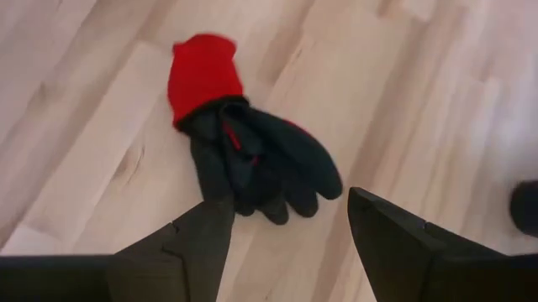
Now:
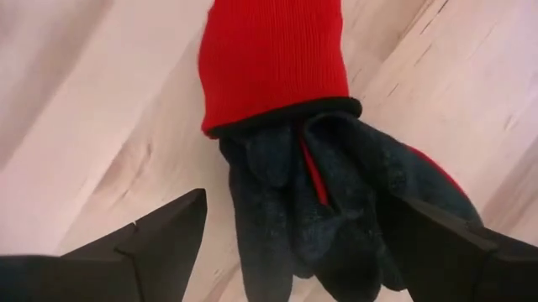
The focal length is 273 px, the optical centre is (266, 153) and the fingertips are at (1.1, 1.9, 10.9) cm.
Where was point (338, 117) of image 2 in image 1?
[236, 105]
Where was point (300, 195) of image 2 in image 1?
[227, 148]
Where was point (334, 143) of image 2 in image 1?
[240, 119]
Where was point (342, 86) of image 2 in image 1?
[236, 88]
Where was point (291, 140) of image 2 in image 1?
[215, 118]
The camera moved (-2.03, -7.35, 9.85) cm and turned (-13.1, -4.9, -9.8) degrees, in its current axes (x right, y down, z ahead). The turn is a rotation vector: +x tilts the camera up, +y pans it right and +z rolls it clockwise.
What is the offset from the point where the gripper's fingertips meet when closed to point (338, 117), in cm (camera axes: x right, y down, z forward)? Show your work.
In image 1: (236, 105)
Lens distortion: small
Corrected for the turn = (236, 105) rotated by (13.1, 4.9, 9.8) degrees = (273, 35)
Parallax in y = 35 - 117 = -82 px
Pixels from centre = 35 - 153 = -118 px
Depth = (focal length * move down - pixels from centre * move ahead) / parallax = (273 * (-7.35) - (-118) * 9.85) / (-82) = (-2006.55 - (-1162.3)) / (-82) = -844.25 / (-82) = 10.3 cm
Right of the camera = (x - centre x) * depth / focal length = (338 - 266) * 10.3 / 273 = 2.7 cm
Down from the camera = (y - centre y) * depth / focal length = (117 - 153) * 10.3 / 273 = -1.4 cm
From the fingertips = (right, down, depth) - fingertips = (2.7, -1.4, 10.3) - (1.1, 1.9, 10.9) = (1.6, -3.3, -0.6) cm
Would the fingertips close on that exact spot? no
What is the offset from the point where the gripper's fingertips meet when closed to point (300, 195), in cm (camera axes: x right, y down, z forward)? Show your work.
In image 1: (227, 148)
Lens distortion: small
Corrected for the turn = (227, 148) rotated by (13.1, 4.9, 9.8) degrees = (257, 80)
Parallax in y = 80 - 195 = -115 px
Pixels from centre = 80 - 153 = -73 px
Depth = (focal length * move down - pixels from centre * move ahead) / parallax = (273 * (-7.35) - (-73) * 9.85) / (-115) = (-2006.55 - (-719.05)) / (-115) = -1287.5 / (-115) = 11.2 cm
Right of the camera = (x - centre x) * depth / focal length = (300 - 266) * 11.2 / 273 = 1.4 cm
Down from the camera = (y - centre y) * depth / focal length = (195 - 153) * 11.2 / 273 = 1.7 cm
From the fingertips = (right, down, depth) - fingertips = (1.4, 1.7, 11.2) - (1.1, 1.9, 10.9) = (0.3, -0.2, 0.3) cm
Would the fingertips close on that exact spot? yes
